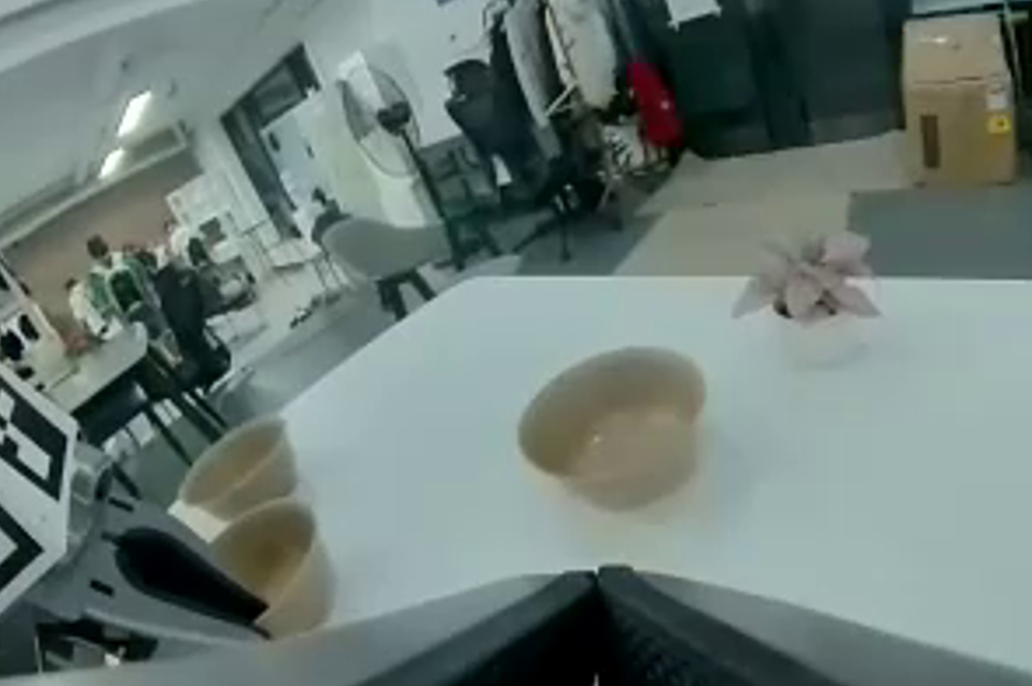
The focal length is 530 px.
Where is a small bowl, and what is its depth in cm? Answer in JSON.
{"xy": [610, 428], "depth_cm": 35.5}
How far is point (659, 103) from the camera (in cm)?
310.7
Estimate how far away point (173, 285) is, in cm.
291.8
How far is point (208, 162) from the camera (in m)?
4.520
